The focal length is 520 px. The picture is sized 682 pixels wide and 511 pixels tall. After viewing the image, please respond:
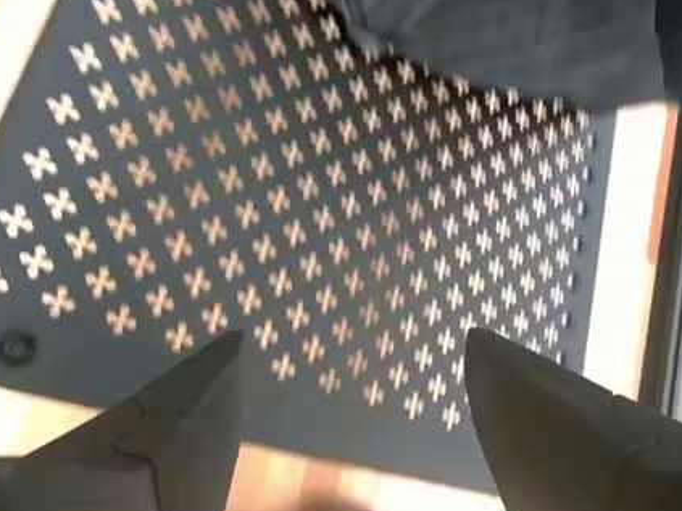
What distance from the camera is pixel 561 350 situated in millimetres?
208

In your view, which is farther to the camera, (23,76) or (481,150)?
(481,150)

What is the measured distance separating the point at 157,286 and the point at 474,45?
0.129m

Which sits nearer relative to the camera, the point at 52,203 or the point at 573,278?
the point at 52,203

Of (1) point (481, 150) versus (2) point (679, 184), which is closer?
(1) point (481, 150)

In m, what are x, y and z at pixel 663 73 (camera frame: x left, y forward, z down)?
(-0.113, 0.190, -0.064)

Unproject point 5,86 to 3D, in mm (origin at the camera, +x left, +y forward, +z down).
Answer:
(164, 246, -83)

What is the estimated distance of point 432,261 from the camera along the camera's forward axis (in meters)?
0.184

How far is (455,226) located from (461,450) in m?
0.078

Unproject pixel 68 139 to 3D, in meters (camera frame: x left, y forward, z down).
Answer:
(0.071, 0.132, -0.030)

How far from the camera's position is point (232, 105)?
0.512 feet

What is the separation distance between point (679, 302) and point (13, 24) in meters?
0.515

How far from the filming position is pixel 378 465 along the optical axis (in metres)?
0.165

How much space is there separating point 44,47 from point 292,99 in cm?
7.1

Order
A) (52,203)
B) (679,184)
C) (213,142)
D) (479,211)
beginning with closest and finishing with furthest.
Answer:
(52,203), (213,142), (479,211), (679,184)

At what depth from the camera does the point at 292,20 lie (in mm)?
170

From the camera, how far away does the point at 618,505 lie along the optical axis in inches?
2.50

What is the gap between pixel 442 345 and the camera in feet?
0.597

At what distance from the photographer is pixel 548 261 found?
8.33 inches

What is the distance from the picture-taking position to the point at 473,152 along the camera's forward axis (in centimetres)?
19.9

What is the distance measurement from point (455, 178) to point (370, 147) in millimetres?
37

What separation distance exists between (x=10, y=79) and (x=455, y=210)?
222 millimetres

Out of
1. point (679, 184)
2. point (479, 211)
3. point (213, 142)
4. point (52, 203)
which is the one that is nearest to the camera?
point (52, 203)
